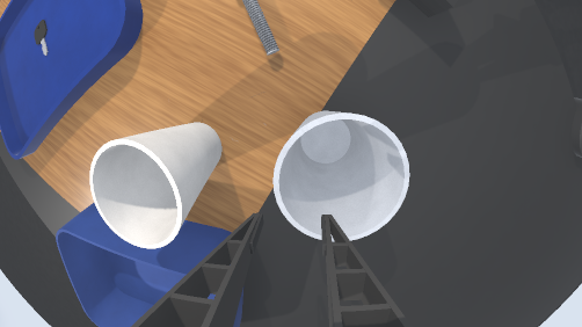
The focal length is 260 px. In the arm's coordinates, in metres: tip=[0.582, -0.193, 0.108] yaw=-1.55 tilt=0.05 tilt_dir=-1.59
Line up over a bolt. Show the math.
Bolt: at (254, 11)
Going straight down, the gripper lands at: (294, 178)
Error right in the picture ~ -0.035 m
Error up in the picture ~ 0.124 m
Picture right, in the arm's axes = (cos(yaw), sin(yaw)) = (cos(-1.55), sin(-1.55)) = (0.021, -1.000)
Picture up, in the arm's axes = (-sin(yaw), cos(yaw)) = (1.000, 0.021)
Move = error right * picture right + error up * picture up = -0.035 * (0.021, -1.000) + 0.124 * (1.000, 0.021) = (0.123, 0.038) m
Goal = tip + move = (0.582, -0.193) + (0.123, 0.038) = (0.705, -0.155) m
Distance to move = sqrt(0.123**2 + 0.038**2) = 0.129 m
Lined up before the move (within 0.02 m)? 0.129 >= 0.02, so no
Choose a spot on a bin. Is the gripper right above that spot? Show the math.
Bin: at (130, 282)
Going straight down, the gripper lands at: (294, 178)
Error right in the picture ~ -0.245 m
Error up in the picture ~ -0.186 m
Picture right, in the arm's axes = (cos(yaw), sin(yaw)) = (cos(-1.55), sin(-1.55)) = (0.021, -1.000)
Picture up, in the arm's axes = (-sin(yaw), cos(yaw)) = (1.000, 0.021)
Move = error right * picture right + error up * picture up = -0.245 * (0.021, -1.000) + (-0.186) * (1.000, 0.021) = (-0.191, 0.241) m
Goal = tip + move = (0.582, -0.193) + (-0.191, 0.241) = (0.391, 0.048) m
Distance to move = sqrt((-0.191)**2 + 0.241**2) = 0.308 m
Lined up (within 0.02 m)? 0.308 >= 0.02, so no
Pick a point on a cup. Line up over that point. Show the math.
Cup: at (341, 174)
Going straight down, the gripper lands at: (294, 178)
Error right in the picture ~ 0.037 m
Error up in the picture ~ -0.011 m
Picture right, in the arm's axes = (cos(yaw), sin(yaw)) = (cos(-1.55), sin(-1.55)) = (0.021, -1.000)
Picture up, in the arm's axes = (-sin(yaw), cos(yaw)) = (1.000, 0.021)
Move = error right * picture right + error up * picture up = 0.037 * (0.021, -1.000) + (-0.011) * (1.000, 0.021) = (-0.010, -0.037) m
Goal = tip + move = (0.582, -0.193) + (-0.010, -0.037) = (0.572, -0.230) m
Distance to move = sqrt((-0.010)**2 + (-0.037)**2) = 0.038 m
Lined up before the move (within 0.02 m)? 0.038 >= 0.02, so no
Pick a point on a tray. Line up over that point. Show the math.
Tray: at (71, 36)
Going straight down, the gripper lands at: (294, 178)
Error right in the picture ~ -0.262 m
Error up in the picture ~ 0.142 m
Picture right, in the arm's axes = (cos(yaw), sin(yaw)) = (cos(-1.55), sin(-1.55)) = (0.021, -1.000)
Picture up, in the arm's axes = (-sin(yaw), cos(yaw)) = (1.000, 0.021)
Move = error right * picture right + error up * picture up = -0.262 * (0.021, -1.000) + 0.142 * (1.000, 0.021) = (0.136, 0.265) m
Goal = tip + move = (0.582, -0.193) + (0.136, 0.265) = (0.718, 0.072) m
Distance to move = sqrt(0.136**2 + 0.265**2) = 0.298 m
Lined up before the move (within 0.02 m)? 0.298 >= 0.02, so no
